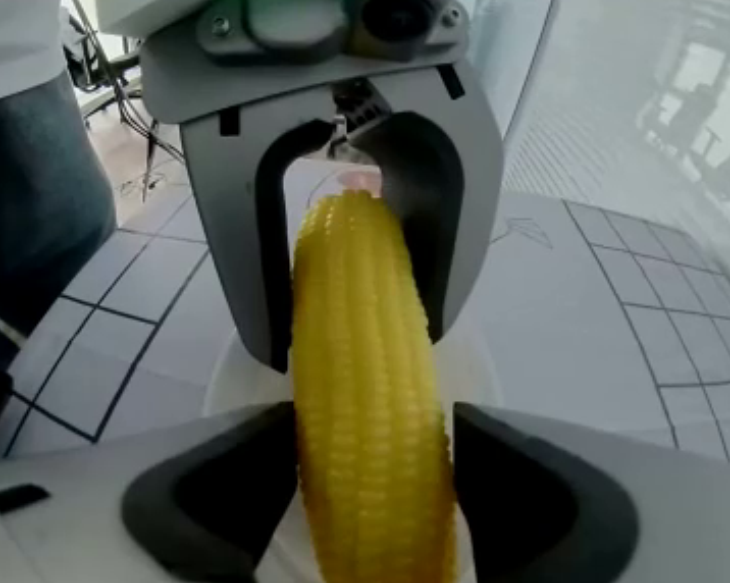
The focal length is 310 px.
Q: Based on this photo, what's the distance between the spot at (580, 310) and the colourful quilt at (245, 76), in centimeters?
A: I don't see any colourful quilt in this image.
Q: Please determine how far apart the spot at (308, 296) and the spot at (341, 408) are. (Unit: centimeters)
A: 4.3 centimetres.
